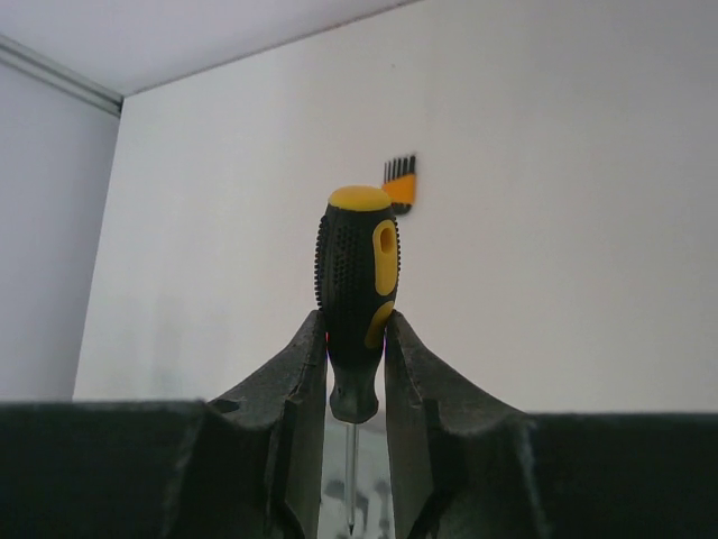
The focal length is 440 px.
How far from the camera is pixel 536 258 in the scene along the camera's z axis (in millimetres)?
362

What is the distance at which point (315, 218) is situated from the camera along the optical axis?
1.592ft

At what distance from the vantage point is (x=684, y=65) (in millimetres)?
330

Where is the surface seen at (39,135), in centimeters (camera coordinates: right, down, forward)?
(-50.2, -20.8, 67.5)

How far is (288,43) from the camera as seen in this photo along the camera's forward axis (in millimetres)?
554

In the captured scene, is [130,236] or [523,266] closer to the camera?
[523,266]

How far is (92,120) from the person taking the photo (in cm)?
74.1

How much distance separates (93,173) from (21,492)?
85.9 centimetres

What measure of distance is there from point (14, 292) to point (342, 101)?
1.884 feet

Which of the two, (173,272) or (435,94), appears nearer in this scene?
(435,94)

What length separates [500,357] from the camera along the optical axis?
36.1 cm

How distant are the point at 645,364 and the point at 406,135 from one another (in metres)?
0.29

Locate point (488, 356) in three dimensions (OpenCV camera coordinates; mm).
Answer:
(105, 73, 366)

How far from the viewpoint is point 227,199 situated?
1.850ft

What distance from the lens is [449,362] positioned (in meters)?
0.38

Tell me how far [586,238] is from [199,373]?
17.76 inches

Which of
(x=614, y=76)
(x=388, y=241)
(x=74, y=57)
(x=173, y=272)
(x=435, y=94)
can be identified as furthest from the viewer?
(x=74, y=57)
